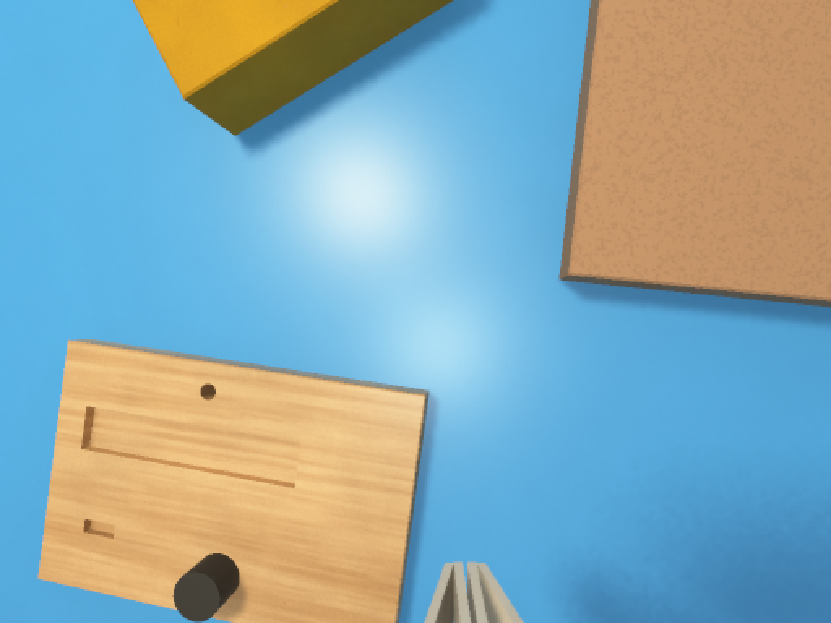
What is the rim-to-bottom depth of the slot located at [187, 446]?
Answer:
~0.4 cm.
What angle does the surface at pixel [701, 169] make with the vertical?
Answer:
~90 deg.
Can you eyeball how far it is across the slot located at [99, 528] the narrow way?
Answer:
~0.5 cm.
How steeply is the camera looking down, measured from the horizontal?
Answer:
~82 deg.
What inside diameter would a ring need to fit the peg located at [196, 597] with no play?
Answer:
~1.7 cm.
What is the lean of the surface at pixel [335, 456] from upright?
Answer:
~90 deg.
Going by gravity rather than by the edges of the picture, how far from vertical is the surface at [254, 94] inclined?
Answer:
~0 deg.
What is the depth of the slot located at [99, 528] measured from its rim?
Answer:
~0.3 cm.
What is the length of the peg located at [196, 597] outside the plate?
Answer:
~1.5 cm.
